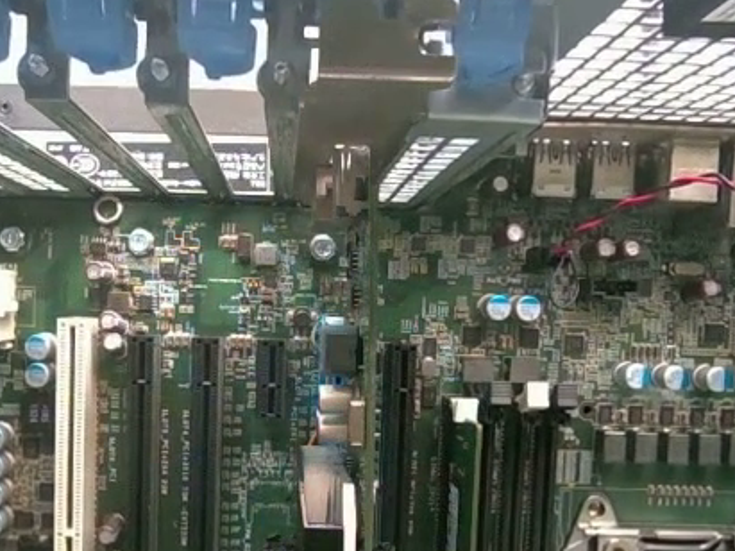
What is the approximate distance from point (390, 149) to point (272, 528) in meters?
0.137

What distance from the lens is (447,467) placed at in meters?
0.221

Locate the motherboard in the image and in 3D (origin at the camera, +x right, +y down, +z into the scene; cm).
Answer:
[256, 301], at (-3.6, 0.8, 22.6)

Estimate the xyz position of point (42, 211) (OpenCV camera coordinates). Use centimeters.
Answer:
(-10.5, -2.1, 21.9)

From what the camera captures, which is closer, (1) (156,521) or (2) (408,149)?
(2) (408,149)

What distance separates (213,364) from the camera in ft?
0.722

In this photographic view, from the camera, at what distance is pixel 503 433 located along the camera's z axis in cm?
22.7

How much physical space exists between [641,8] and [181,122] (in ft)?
0.275

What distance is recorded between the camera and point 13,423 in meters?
0.214

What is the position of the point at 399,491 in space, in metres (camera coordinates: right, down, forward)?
(0.010, 0.070, 0.224)

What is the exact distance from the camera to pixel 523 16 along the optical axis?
11.1 centimetres

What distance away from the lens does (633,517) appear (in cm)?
23.6

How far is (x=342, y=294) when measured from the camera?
0.753 feet

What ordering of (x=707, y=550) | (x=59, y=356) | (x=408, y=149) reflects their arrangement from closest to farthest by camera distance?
(x=408, y=149), (x=59, y=356), (x=707, y=550)

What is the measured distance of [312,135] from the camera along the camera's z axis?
0.455 ft

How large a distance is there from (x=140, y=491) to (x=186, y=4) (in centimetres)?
16.3

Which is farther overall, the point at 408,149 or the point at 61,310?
the point at 61,310

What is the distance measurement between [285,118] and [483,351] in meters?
0.127
